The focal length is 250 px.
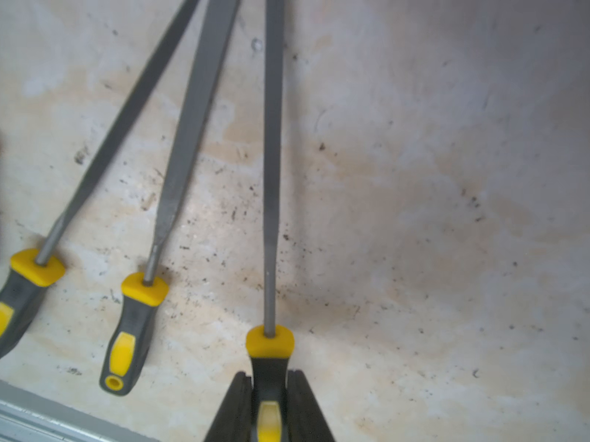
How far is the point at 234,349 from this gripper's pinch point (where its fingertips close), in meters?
0.03

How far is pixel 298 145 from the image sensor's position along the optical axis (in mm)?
79

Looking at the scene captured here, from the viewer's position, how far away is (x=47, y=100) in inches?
2.90

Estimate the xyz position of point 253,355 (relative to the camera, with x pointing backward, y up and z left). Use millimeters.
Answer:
(-77, -40, 14)

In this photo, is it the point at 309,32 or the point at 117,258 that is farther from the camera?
the point at 117,258

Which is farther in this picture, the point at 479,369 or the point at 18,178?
the point at 479,369

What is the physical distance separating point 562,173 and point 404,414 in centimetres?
11.4

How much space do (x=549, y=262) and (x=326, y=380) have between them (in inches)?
3.74

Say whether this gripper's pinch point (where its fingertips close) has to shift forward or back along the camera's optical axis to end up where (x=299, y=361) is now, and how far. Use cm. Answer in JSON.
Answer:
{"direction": "forward", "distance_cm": 2.0}

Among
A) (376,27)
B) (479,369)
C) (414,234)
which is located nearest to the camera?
(376,27)

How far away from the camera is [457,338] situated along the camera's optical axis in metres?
0.11

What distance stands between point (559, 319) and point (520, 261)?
0.03m

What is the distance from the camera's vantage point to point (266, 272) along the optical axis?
91 mm

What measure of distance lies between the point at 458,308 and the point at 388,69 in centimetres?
8.5

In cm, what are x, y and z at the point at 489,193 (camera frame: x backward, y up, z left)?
(-8.5, 0.8, -6.0)

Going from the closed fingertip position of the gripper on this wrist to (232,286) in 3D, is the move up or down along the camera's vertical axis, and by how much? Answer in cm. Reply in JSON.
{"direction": "up", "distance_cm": 2.9}

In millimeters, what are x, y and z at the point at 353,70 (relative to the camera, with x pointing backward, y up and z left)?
(-72, 39, -16)

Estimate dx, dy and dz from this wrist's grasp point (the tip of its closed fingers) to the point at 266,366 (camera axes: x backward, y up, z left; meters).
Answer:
(0.016, 0.011, 0.000)

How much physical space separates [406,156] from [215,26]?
6.5 centimetres

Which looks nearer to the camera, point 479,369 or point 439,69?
point 439,69

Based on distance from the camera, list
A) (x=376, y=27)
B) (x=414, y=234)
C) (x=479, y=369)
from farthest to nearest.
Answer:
(x=479, y=369), (x=414, y=234), (x=376, y=27)

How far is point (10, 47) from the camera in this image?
68 millimetres

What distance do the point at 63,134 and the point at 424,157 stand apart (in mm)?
118

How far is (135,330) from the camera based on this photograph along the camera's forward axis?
91mm

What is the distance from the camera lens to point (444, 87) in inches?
2.92

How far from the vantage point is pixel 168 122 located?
0.251ft

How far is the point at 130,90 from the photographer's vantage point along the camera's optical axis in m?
0.07
